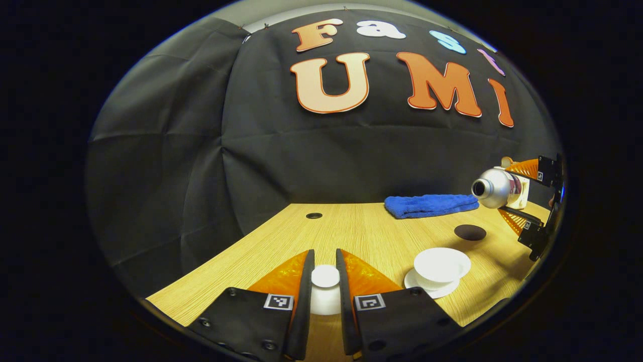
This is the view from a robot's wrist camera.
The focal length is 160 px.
What is the true 3D distance from pixel (212,232) to the lid at (325,276) (cm)?
63.2 cm

Of pixel (374,255) and the lid at (325,276), is the latter farther from the camera? Yes or no?
no

What depth would a depth sensor at the camera report for pixel (325,159) (cm)?
59.1 cm

So which is further, pixel (382,157) or pixel (249,222)?
pixel (249,222)

